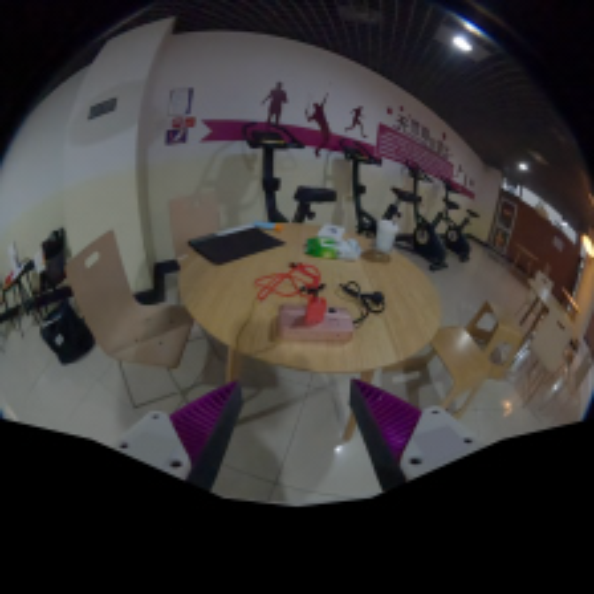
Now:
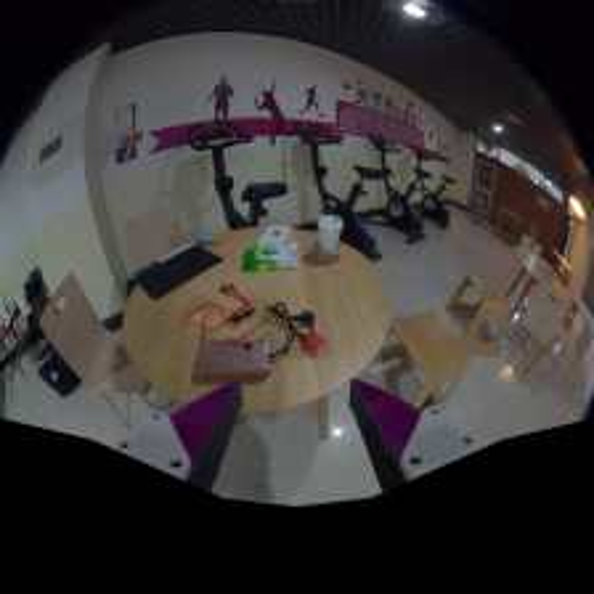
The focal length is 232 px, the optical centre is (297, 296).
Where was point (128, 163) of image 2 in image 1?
[176, 146]
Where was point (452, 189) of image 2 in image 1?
[475, 224]
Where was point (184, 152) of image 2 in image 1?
[233, 147]
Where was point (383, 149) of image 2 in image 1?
[416, 177]
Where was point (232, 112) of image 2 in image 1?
[283, 118]
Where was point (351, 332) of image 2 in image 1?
[413, 316]
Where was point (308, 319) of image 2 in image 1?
[378, 299]
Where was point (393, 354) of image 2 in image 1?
[415, 367]
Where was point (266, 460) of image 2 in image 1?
[286, 456]
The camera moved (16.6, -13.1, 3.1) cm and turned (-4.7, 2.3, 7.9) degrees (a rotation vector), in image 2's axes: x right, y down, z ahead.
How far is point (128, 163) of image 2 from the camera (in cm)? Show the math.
In image 1: (176, 146)
Lens distortion: too large to triangulate
Depth by eye ~ 132.8 cm
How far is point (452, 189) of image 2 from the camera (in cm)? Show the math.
In image 1: (475, 224)
Lens distortion: too large to triangulate
Depth by eye ~ 532.8 cm
